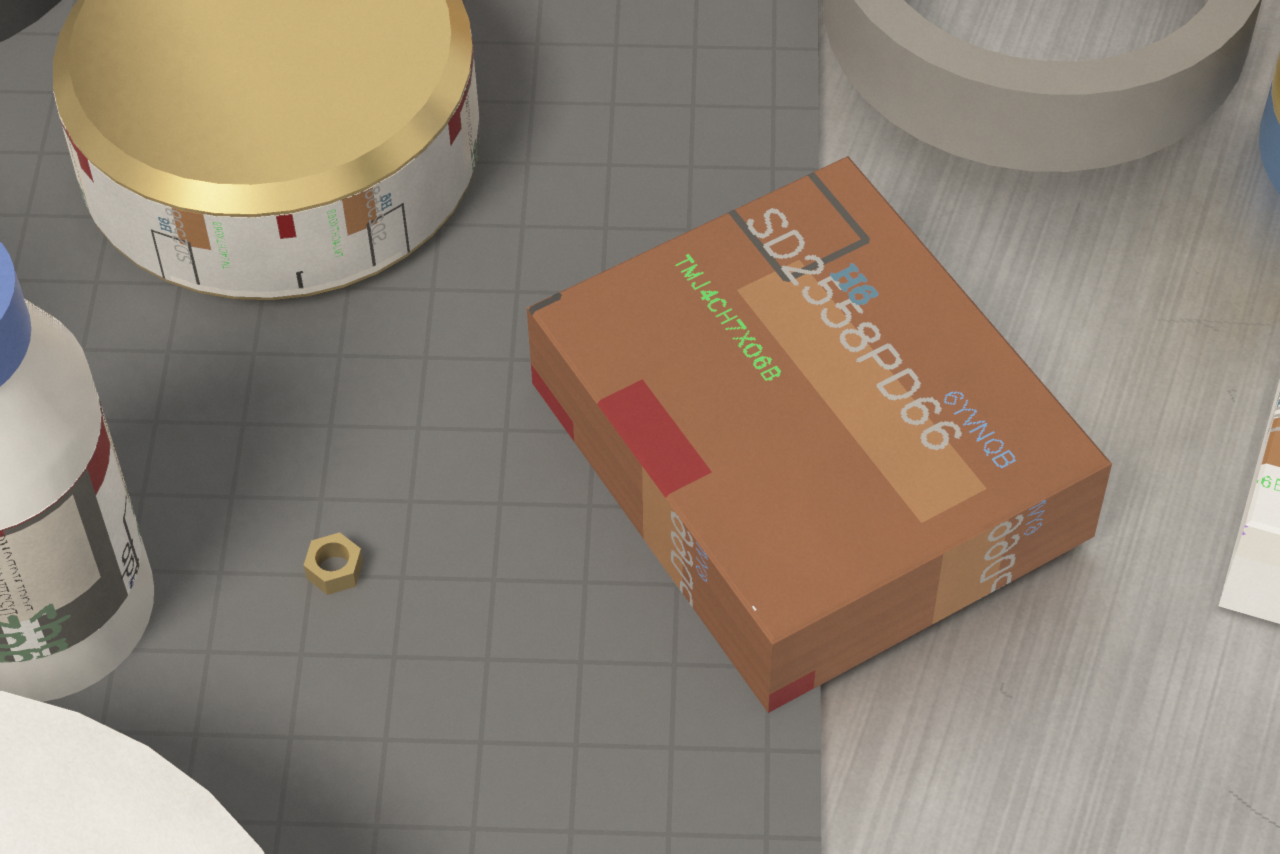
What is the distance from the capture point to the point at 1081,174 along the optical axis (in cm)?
55.2

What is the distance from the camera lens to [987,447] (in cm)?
47.6

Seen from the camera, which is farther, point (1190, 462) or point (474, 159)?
point (474, 159)

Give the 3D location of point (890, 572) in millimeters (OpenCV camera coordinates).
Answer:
(44, 26, 461)

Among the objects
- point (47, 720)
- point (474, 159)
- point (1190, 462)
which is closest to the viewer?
point (47, 720)

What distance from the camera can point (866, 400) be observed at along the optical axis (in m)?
0.48

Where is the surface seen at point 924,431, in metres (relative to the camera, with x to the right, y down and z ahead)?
(0.052, 0.001, 0.479)

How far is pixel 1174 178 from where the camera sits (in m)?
0.55

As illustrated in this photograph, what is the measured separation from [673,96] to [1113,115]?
0.308 feet

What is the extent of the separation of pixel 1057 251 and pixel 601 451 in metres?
0.11

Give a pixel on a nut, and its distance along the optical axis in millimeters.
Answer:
(331,550), 493 millimeters

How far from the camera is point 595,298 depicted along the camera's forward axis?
497 millimetres

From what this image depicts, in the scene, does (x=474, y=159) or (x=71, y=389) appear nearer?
(x=71, y=389)

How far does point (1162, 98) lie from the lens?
21.28 inches

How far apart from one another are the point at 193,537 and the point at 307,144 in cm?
8.0

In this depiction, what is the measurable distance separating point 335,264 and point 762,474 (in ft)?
0.34

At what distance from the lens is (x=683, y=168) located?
550 mm

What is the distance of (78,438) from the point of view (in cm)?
43.3
